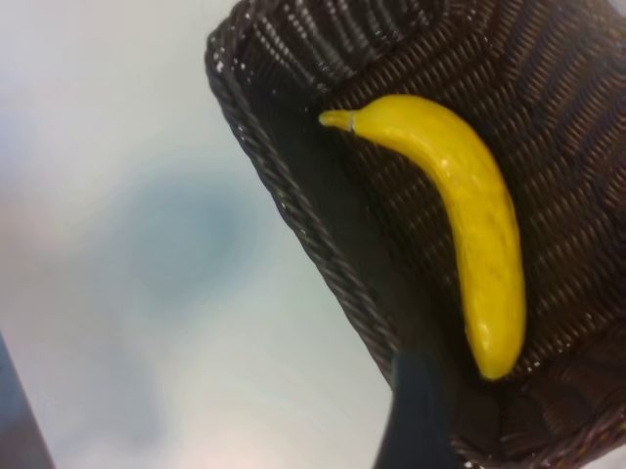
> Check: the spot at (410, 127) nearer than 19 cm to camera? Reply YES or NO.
NO
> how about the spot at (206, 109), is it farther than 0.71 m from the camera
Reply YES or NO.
NO
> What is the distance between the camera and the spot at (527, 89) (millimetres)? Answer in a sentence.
The depth of the spot at (527, 89) is 329 mm.
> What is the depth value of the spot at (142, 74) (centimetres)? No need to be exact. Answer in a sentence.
The camera is separated from the spot at (142, 74) by 40 cm.
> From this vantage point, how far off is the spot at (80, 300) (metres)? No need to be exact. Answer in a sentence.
The distance between the lens and the spot at (80, 300) is 0.36 m.
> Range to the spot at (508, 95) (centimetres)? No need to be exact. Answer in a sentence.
The spot at (508, 95) appears at a camera distance of 34 cm.
